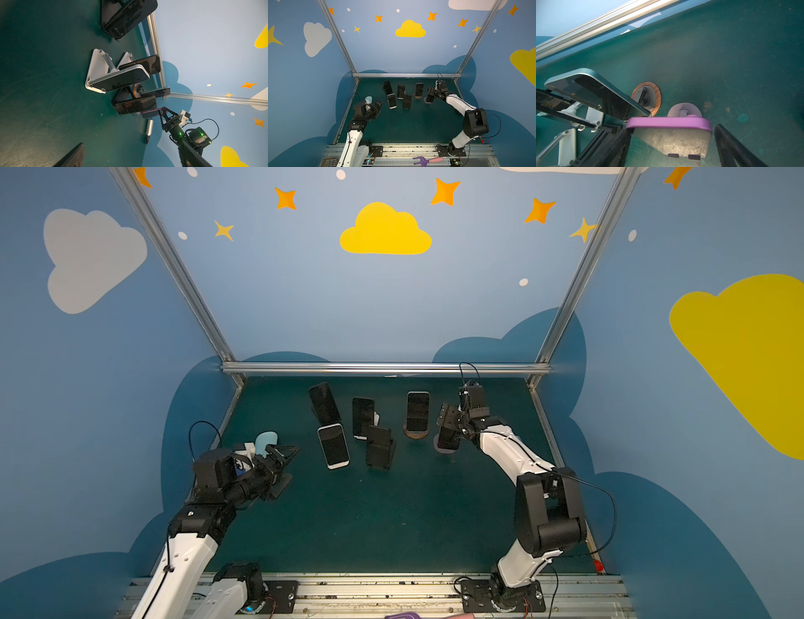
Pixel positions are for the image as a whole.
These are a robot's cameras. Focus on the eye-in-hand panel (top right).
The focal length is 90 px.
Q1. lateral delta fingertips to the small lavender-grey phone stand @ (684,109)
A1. Right: 3.4 cm

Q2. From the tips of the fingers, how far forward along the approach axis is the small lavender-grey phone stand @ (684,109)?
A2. Roughly 10.2 cm

